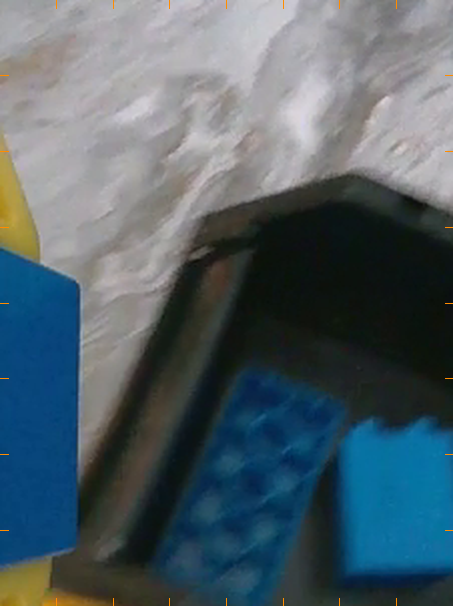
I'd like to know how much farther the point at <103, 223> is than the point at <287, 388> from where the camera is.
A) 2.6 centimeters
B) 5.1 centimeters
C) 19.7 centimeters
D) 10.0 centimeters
B
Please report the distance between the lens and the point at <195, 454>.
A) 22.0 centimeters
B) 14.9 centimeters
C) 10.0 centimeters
A
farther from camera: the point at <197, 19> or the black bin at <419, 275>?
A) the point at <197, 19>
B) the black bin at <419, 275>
A
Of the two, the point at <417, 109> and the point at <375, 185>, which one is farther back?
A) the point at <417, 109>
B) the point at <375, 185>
A
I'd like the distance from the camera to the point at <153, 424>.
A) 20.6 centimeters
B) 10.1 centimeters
A
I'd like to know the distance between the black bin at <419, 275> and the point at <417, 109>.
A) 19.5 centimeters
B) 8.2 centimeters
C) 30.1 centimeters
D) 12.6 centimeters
D
